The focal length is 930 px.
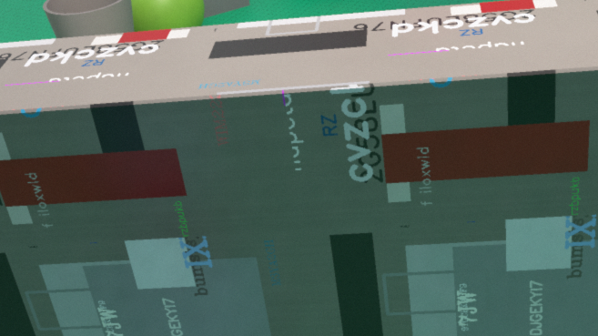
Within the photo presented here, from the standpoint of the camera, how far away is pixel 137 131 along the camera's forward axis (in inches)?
11.30

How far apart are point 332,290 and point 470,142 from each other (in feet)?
0.237

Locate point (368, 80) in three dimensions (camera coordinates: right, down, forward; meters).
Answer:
(0.020, -0.026, 0.274)

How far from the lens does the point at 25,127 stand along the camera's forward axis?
29.0 cm

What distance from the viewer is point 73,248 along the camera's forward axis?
31.3 cm

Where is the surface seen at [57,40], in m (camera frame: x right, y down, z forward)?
(-0.086, -0.046, 0.334)

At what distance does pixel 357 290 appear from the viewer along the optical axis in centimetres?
31.2

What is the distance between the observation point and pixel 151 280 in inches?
12.50

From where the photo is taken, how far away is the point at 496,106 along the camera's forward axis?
271 millimetres

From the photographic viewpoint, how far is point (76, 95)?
29.2cm

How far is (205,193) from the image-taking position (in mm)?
297

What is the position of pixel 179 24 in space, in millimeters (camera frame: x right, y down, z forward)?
(-107, -129, 839)

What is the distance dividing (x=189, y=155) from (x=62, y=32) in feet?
1.681

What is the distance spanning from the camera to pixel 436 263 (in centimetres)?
30.3
